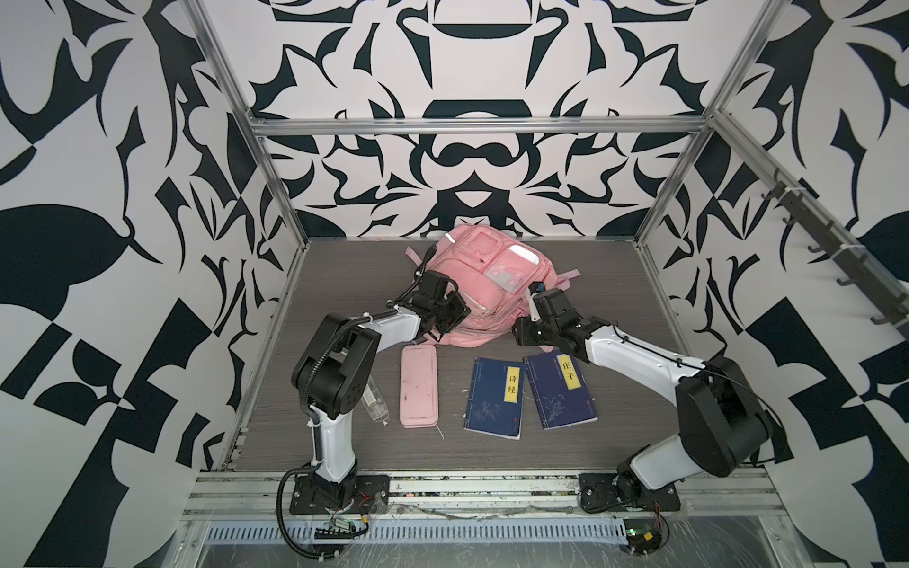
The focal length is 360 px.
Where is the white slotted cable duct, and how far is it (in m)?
(264, 533), 0.712 m
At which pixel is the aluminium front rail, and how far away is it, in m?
(212, 493), 0.764 m
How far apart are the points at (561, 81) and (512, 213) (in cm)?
43.5
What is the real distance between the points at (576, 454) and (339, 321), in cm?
62.2
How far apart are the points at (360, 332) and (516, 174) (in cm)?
76.4
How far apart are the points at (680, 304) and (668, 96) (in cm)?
58.8
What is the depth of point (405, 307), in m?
0.720
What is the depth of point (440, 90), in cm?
90.3
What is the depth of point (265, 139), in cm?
99.5
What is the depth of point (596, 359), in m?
0.627
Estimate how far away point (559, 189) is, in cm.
114.8
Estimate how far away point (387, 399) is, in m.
0.879
